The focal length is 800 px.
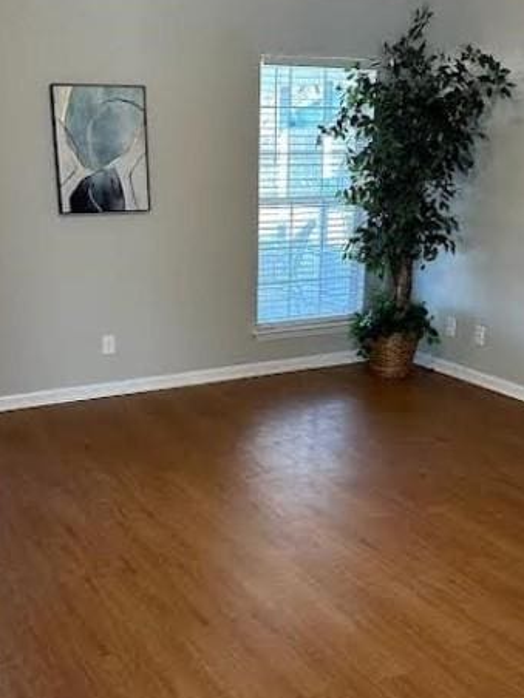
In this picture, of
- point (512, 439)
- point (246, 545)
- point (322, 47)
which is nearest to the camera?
point (246, 545)

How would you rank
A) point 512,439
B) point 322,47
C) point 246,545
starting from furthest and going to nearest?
point 322,47, point 512,439, point 246,545

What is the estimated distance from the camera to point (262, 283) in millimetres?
5438

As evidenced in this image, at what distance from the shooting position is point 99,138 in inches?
185

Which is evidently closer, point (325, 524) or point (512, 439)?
point (325, 524)

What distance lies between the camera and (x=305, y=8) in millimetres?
5189

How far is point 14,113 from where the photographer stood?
4.47 m

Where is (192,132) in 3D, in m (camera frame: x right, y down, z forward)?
(-0.43, -1.33, 4.99)

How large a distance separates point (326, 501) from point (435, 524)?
0.48 m

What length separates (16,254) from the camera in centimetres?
462

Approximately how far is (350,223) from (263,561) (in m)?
3.22

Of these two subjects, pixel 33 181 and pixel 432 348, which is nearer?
pixel 33 181

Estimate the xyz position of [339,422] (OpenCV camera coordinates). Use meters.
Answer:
(0.44, 0.43, 4.58)

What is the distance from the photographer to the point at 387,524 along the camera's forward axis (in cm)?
333

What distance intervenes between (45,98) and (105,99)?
34 cm

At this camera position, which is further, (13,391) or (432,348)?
(432,348)

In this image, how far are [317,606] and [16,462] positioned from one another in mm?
1912

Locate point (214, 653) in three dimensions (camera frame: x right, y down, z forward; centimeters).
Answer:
(-15, 95, 243)

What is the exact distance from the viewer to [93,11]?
4577 mm

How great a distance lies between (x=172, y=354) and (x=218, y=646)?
9.58 ft

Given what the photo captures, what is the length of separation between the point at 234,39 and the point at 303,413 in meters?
2.32

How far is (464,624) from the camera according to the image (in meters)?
2.62

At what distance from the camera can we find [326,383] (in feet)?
17.5
